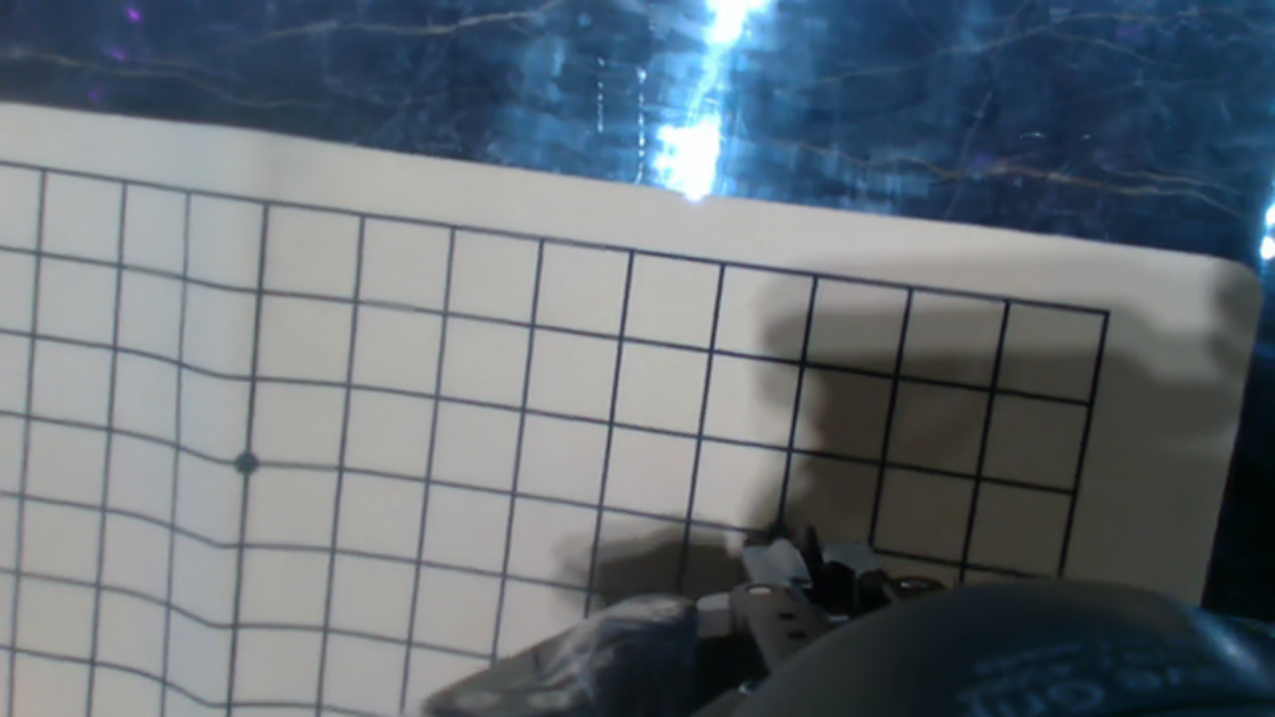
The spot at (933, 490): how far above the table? 0.00 meters.
